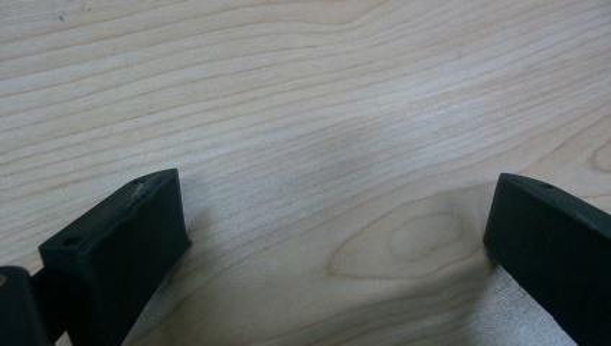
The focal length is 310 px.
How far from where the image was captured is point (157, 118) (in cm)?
11.5

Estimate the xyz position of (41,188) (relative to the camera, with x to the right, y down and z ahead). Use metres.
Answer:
(-0.088, 0.005, 0.103)

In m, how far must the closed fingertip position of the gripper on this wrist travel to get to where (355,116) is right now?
0.030

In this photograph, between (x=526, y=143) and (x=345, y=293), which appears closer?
(x=345, y=293)

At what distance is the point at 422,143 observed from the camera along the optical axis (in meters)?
0.111

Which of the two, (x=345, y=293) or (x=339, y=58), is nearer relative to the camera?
(x=345, y=293)

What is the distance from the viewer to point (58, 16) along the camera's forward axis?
137 mm

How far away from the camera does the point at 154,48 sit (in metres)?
0.129

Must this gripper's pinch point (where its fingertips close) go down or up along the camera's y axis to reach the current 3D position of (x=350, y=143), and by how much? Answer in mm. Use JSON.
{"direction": "up", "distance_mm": 18}

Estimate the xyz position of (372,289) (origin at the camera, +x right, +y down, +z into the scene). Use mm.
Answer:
(20, 34, 91)

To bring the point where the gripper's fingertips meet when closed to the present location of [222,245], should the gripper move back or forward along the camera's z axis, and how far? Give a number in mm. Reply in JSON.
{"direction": "back", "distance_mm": 17}

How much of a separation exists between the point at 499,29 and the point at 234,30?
11.5 cm

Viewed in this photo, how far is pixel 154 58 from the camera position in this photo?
0.416 ft

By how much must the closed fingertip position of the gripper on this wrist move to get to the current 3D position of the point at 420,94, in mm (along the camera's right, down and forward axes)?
(34, -38, 7)

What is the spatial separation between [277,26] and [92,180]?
0.094 meters

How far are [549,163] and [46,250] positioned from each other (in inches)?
5.57

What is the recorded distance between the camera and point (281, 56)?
12.8 cm

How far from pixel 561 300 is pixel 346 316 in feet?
0.164

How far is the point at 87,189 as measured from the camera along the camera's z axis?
103 mm

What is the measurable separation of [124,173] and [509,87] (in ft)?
0.480

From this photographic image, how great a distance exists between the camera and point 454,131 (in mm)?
113

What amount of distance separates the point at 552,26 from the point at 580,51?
16 mm

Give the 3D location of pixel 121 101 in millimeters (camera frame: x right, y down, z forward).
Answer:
(-70, -27, 118)

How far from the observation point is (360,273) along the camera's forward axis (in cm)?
9.3
